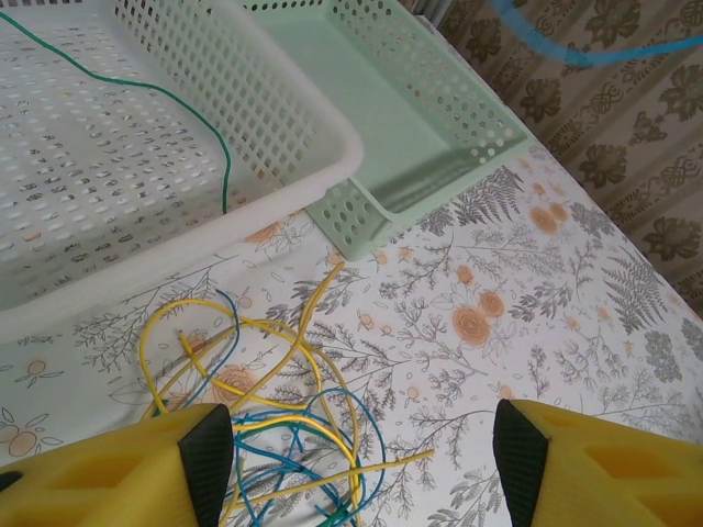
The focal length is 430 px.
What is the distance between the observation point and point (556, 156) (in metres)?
0.68

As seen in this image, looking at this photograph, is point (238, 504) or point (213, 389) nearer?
point (238, 504)

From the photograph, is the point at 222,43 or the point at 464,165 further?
the point at 464,165

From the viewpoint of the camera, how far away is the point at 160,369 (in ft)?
0.91

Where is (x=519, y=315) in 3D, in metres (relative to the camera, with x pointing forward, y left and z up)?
(0.429, -0.165, -0.052)

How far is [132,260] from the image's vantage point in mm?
197

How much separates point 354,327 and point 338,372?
0.04m

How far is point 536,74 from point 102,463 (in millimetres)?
749

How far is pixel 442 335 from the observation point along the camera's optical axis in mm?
379

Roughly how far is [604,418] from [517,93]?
51.6 cm

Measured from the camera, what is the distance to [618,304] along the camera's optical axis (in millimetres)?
504

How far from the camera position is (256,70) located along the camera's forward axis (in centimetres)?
33.1

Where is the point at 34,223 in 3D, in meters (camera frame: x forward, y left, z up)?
(0.287, 0.217, 0.028)

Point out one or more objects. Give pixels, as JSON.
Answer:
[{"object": "light blue cable", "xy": [586, 58]}]

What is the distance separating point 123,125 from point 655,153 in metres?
0.64

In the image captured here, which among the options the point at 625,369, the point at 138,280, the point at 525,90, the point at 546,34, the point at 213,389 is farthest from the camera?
the point at 525,90

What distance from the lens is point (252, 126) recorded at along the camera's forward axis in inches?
14.03

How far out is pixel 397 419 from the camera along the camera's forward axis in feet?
1.06
